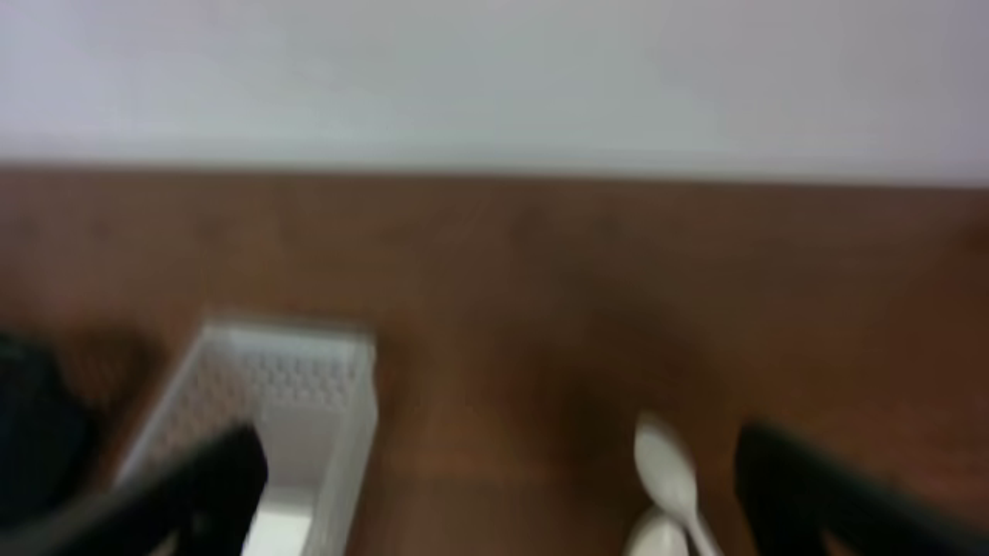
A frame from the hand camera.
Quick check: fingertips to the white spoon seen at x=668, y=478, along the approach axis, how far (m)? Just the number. 0.197
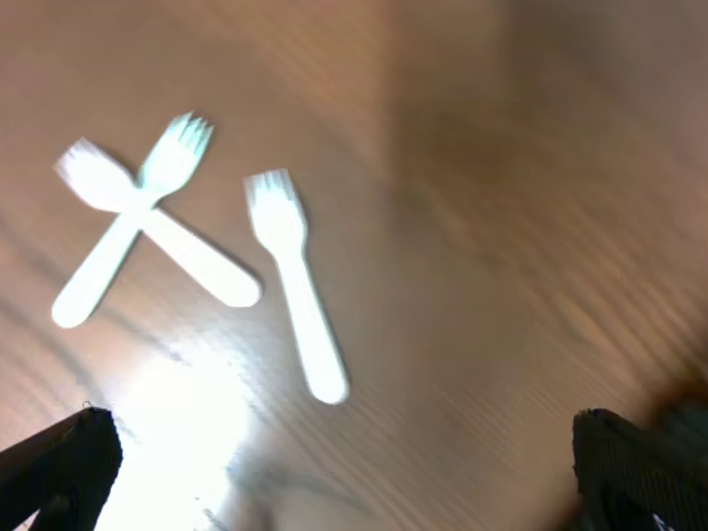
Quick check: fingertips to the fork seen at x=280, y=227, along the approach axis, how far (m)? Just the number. 0.225
